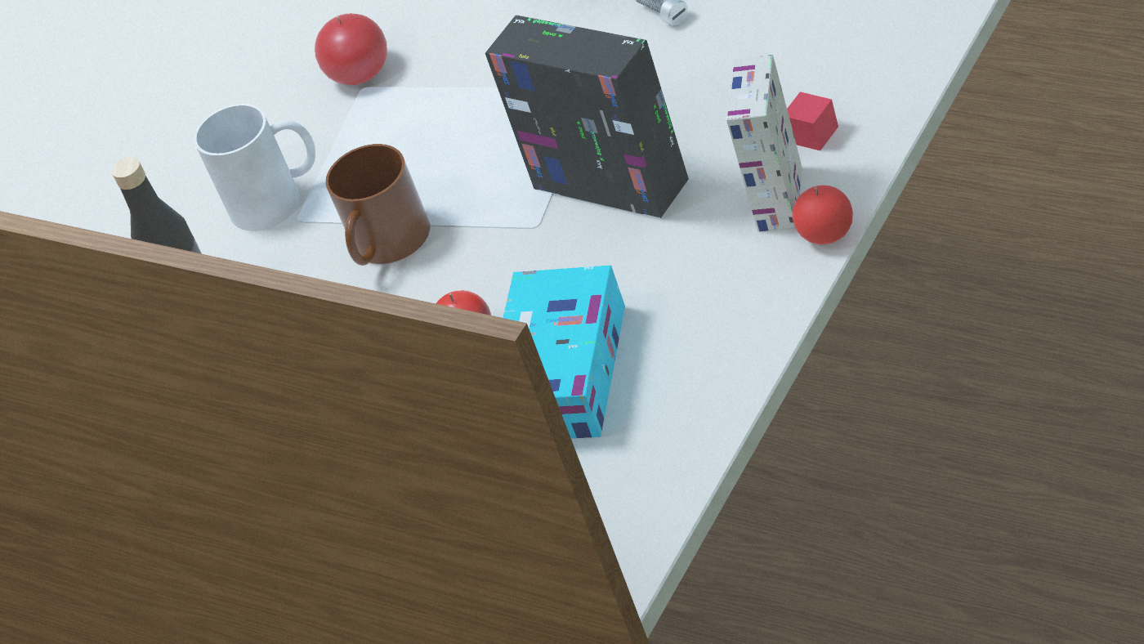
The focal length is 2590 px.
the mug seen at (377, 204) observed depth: 2.7 metres
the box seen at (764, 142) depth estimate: 2.5 metres
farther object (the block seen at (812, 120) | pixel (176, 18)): pixel (176, 18)
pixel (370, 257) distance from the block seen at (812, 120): 0.5 metres
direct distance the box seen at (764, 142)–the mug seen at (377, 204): 0.4 metres
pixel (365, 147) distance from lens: 2.7 metres
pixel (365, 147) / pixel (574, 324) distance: 0.4 metres
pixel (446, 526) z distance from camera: 2.3 metres
